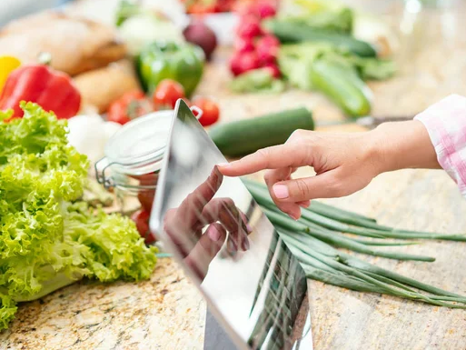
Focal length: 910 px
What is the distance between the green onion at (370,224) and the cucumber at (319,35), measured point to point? 637 mm
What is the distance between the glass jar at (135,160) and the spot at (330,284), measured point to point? 243 mm
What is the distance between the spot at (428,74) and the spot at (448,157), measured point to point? 546 mm
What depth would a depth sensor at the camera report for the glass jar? 965 mm
